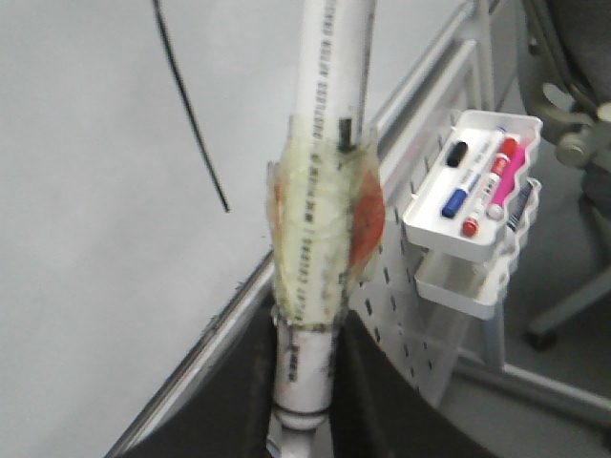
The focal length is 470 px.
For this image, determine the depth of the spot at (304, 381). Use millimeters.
Maybe 102 millimeters.
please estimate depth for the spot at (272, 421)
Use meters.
It's 0.105 meters away.
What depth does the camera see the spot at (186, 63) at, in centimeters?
21.5 centimeters or so.
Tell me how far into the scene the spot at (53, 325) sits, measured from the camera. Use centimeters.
Its depth is about 18.5 centimeters.
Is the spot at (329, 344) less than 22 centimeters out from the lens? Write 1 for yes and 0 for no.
1
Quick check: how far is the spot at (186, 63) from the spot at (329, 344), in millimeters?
Around 160 millimeters.
